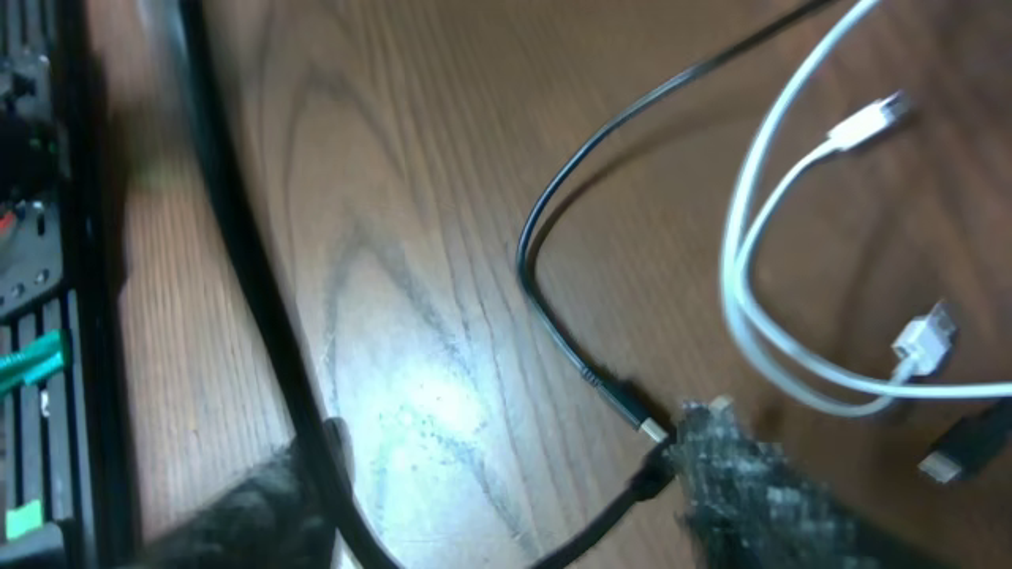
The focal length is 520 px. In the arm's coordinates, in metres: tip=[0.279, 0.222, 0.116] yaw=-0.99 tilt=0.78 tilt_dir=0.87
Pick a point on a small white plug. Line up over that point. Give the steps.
Small white plug: at (922, 345)
Spot straight below the gripper: (584, 457)
Gap right in the image ~ 0.125 m
Gap up in the image ~ 0.040 m
Image right, in the arm's axes = (cos(yaw), sin(yaw)) = (cos(-0.99), sin(-0.99)) = (0.549, -0.836)
Image up, in the arm's axes = (-sin(yaw), cos(yaw)) = (0.836, 0.549)
Move = gap right * image right + gap up * image up = 0.125 * (0.549, -0.836) + 0.040 * (0.836, 0.549) = (0.102, -0.083) m
Goal = tip + move = (0.279, 0.222) + (0.102, -0.083) = (0.381, 0.139) m
Length of the move = sqrt(0.102**2 + (-0.083)**2) = 0.132 m
Lined up before moving (within 0.02 m)? 0.132 >= 0.02, so no
